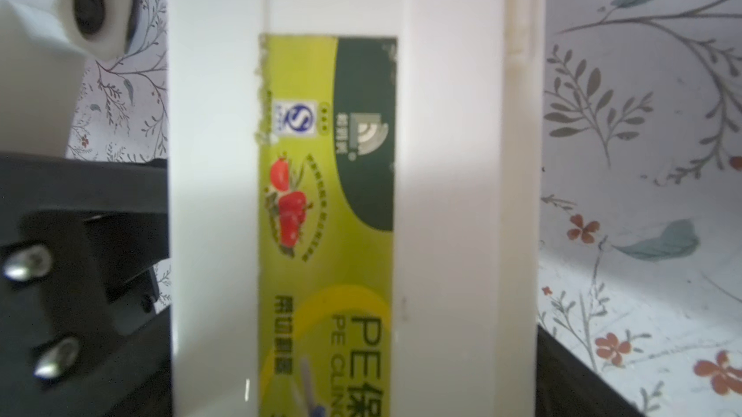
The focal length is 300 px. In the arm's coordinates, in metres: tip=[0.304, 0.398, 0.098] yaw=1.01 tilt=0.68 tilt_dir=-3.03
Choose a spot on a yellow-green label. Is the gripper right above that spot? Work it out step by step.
Yellow-green label: pixel (328, 78)
Where the gripper would land: (375, 343)
Offset right in the image ≈ 0.010 m, ignoring height (the point only appears left of the landing spot because of the viewpoint)
Offset up in the image ≈ 0.067 m
Image right, in the arm's axes = (cos(yaw), sin(yaw)) = (cos(1.01), sin(1.01)) = (0.532, 0.847)
Image up, in the arm's axes = (-sin(yaw), cos(yaw)) = (-0.847, 0.532)
Move = offset right × image right + offset up × image up = 0.010 × (0.532, 0.847) + 0.067 × (-0.847, 0.532) = (-0.051, 0.044) m
Goal = tip + move = (0.304, 0.398) + (-0.051, 0.044) = (0.253, 0.442) m
Distance to move = √((-0.051)² + 0.044²) = 0.067 m
Lined up (within 0.02 m)? 0.067 ≥ 0.02, so no
